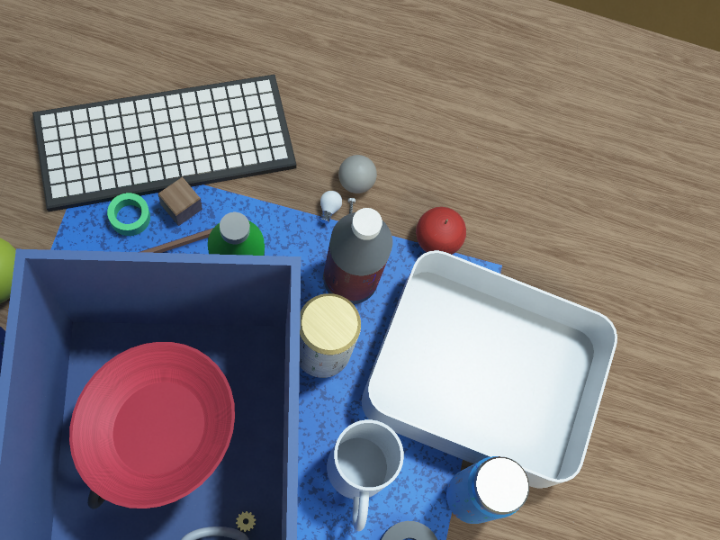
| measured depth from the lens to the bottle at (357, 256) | 0.929 meters |
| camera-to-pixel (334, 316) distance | 0.926 meters |
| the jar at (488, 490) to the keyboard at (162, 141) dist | 0.565 meters |
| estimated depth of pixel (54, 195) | 1.049 meters |
